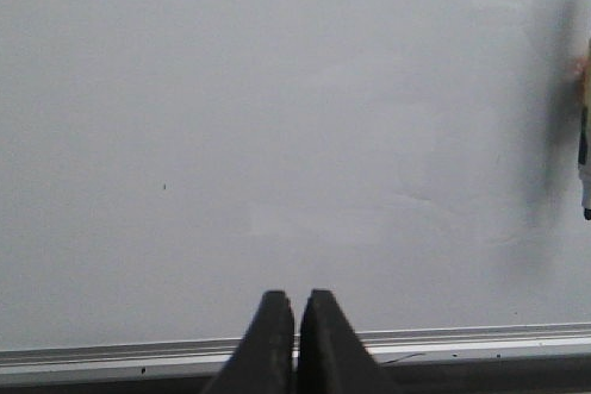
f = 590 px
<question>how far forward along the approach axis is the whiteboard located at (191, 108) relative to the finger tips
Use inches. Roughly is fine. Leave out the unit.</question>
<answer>6</answer>
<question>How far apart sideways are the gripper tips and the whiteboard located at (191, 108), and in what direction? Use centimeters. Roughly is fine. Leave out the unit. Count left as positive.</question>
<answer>5</answer>
